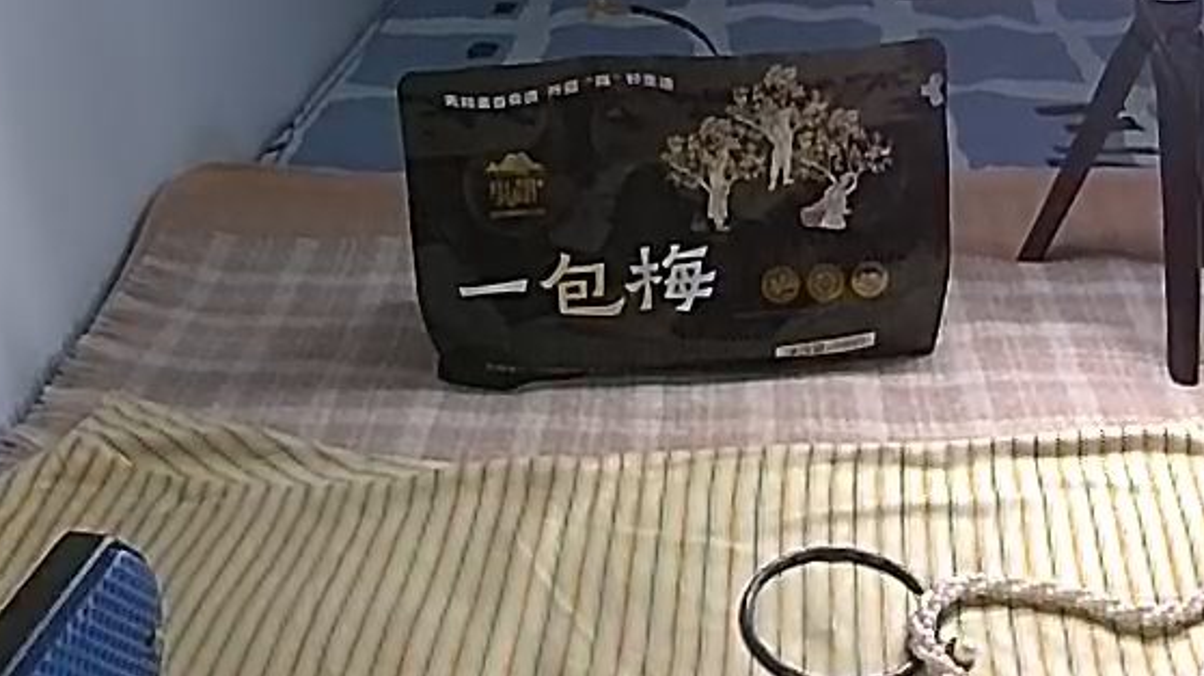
**Question:** Taking the black snack bag near (678, 219) as the fixed target, in which direction, right or left, must the tripod near (1181, 117) travel within the frame?
**Answer:** Left.

**Question:** Is the black snack bag near (678, 219) over 7 centimeters wide? (Y/N)
**Answer:** Y.

**Question:** In the image, should the black snack bag near (678, 219) move up or down to reach the tripod near (1181, 117)?
**Answer:** Up.

